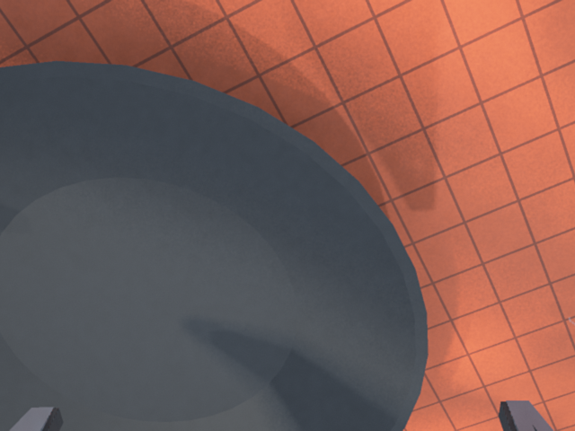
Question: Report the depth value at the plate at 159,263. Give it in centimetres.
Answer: Close to 16 cm.

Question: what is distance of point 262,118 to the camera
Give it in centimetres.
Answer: Looks like 12 cm.

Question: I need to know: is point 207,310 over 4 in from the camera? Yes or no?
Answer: yes

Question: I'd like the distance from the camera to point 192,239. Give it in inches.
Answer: Its depth is about 6 in.

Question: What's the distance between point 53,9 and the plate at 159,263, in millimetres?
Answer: 64 mm or so.

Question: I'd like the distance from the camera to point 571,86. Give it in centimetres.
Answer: Estimated at 13 cm.

